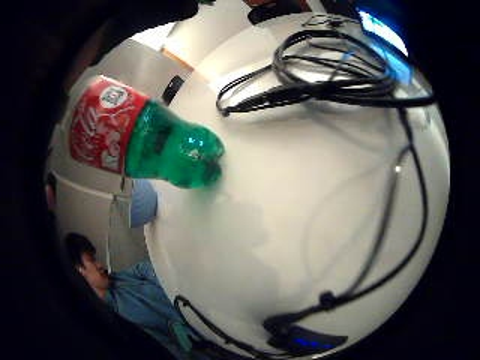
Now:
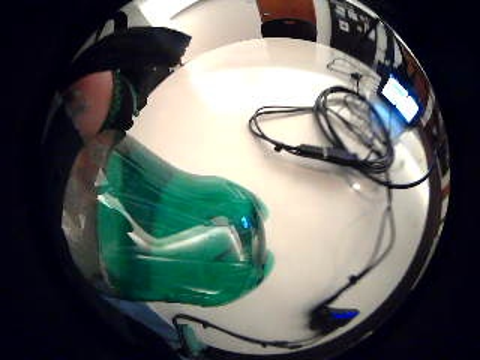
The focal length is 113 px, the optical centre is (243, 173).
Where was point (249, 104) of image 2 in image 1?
[221, 89]
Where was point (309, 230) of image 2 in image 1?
[259, 204]
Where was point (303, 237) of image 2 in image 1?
[251, 214]
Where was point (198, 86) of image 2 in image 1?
[193, 91]
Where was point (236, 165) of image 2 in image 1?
hidden
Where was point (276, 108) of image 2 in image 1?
[240, 81]
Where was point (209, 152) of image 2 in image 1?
hidden
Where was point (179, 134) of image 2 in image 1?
hidden
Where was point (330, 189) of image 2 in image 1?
[295, 142]
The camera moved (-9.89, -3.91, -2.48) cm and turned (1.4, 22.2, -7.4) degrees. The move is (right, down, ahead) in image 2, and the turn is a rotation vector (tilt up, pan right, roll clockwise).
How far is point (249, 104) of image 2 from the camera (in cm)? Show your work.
In image 1: (221, 89)
Lens distortion: too large to triangulate
Estimated depth ≈ 18.3 cm
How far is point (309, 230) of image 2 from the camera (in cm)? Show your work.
In image 1: (259, 204)
Lens distortion: too large to triangulate
Estimated depth ≈ 10.8 cm
